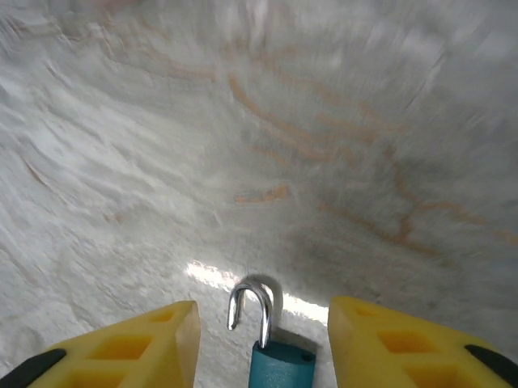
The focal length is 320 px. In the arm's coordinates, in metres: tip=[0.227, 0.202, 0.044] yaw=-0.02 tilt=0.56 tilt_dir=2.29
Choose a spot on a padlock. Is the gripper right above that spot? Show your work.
Padlock: at (279, 365)
Going straight down, the gripper lands at: (296, 281)
Error right in the picture ≈ -0.003 m
Error up in the picture ≈ -0.029 m
Picture right, in the arm's axes = (cos(yaw), sin(yaw)) = (cos(-0.02), sin(-0.02)) = (1.000, -0.020)
Picture up, in the arm's axes = (-sin(yaw), cos(yaw)) = (0.020, 1.000)
Move = error right × picture right + error up × picture up = -0.003 × (1.000, -0.020) + (-0.029) × (0.020, 1.000) = (-0.004, -0.029) m
Goal = tip + move = (0.227, 0.202) + (-0.004, -0.029) = (0.223, 0.173) m
Distance to move = √((-0.004)² + (-0.029)²) = 0.029 m
Lined up (within 0.02 m)? 0.029 ≥ 0.02, so no
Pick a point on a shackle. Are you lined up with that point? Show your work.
Shackle: at (252, 303)
Going straight down, the gripper lands at: (296, 281)
Error right in the picture ≈ -0.019 m
Error up in the picture ≈ -0.011 m
Picture right, in the arm's axes = (cos(yaw), sin(yaw)) = (cos(-0.02), sin(-0.02)) = (1.000, -0.020)
Picture up, in the arm's axes = (-sin(yaw), cos(yaw)) = (0.020, 1.000)
Move = error right × picture right + error up × picture up = -0.019 × (1.000, -0.020) + (-0.011) × (0.020, 1.000) = (-0.019, -0.011) m
Goal = tip + move = (0.227, 0.202) + (-0.019, -0.011) = (0.208, 0.191) m
Distance to move = √((-0.019)² + (-0.011)²) = 0.022 m
Lined up (within 0.02 m)? 0.022 ≥ 0.02, so no
